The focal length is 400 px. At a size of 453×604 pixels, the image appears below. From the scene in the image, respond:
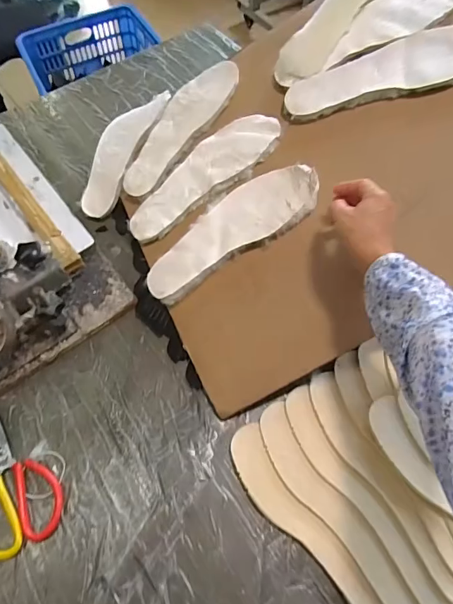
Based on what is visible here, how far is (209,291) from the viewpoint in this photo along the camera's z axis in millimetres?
582

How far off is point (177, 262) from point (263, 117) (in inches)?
10.47

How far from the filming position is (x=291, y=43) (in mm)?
643

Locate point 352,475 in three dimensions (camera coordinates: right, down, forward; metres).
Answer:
(0.146, 0.204, 0.476)

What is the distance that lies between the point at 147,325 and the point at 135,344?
33 mm

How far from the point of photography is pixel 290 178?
581 mm

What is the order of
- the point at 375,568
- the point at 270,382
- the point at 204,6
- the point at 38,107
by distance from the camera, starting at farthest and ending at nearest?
the point at 204,6 > the point at 38,107 > the point at 270,382 > the point at 375,568

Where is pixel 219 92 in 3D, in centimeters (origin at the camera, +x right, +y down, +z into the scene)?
(-1.4, -34.8, 67.9)

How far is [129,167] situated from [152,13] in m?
2.250

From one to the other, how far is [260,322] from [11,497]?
15.27 inches

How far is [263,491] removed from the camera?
48.1 centimetres

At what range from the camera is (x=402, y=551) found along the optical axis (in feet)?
1.445

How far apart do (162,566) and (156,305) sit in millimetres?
328

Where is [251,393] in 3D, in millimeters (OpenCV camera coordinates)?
(32, 121, 532)

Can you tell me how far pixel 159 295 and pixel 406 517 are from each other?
40.9 cm

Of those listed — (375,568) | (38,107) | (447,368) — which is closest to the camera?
(447,368)

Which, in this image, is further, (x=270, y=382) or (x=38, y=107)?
(x=38, y=107)

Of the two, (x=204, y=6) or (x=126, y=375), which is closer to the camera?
(x=126, y=375)

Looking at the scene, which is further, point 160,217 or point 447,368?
point 160,217

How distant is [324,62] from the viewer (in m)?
0.635

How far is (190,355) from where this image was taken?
55.8 cm

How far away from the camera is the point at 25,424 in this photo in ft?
1.737

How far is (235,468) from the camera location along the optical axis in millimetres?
495
